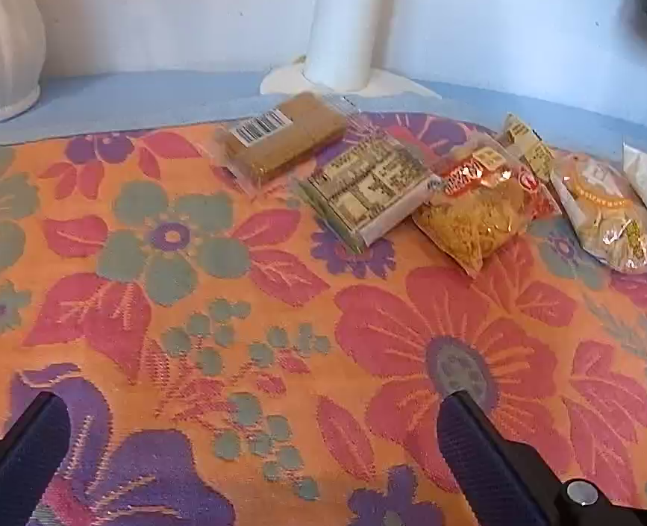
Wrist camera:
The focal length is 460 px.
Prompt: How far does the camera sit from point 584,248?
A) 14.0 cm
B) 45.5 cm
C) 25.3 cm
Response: C

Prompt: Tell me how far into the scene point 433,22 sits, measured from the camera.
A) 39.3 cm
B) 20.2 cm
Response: A

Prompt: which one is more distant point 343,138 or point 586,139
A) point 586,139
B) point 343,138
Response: A

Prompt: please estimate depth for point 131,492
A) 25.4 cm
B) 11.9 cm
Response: B

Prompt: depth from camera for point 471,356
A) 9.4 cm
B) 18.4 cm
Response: B

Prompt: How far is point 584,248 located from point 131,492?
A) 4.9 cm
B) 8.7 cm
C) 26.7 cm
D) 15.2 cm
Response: C

